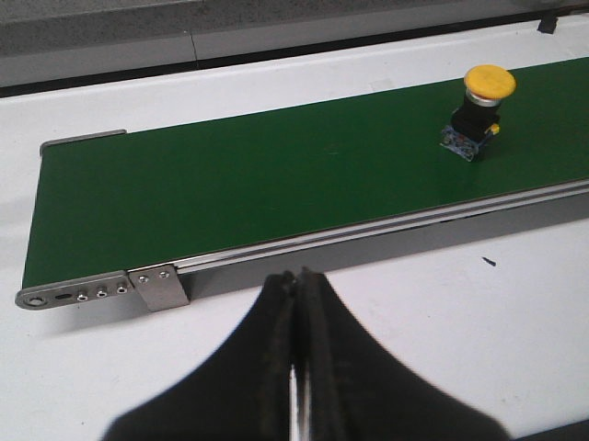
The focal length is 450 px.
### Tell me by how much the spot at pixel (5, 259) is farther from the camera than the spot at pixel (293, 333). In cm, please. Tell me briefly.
The extra depth of the spot at pixel (5, 259) over the spot at pixel (293, 333) is 33.4cm.

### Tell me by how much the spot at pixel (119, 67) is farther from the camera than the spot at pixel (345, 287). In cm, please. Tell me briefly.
The extra depth of the spot at pixel (119, 67) over the spot at pixel (345, 287) is 16.9cm.

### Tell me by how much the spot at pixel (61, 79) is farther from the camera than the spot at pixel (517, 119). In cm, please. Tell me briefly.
The extra depth of the spot at pixel (61, 79) over the spot at pixel (517, 119) is 13.7cm.

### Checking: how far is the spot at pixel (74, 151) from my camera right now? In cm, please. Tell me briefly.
The spot at pixel (74, 151) has a depth from the camera of 41.9cm.

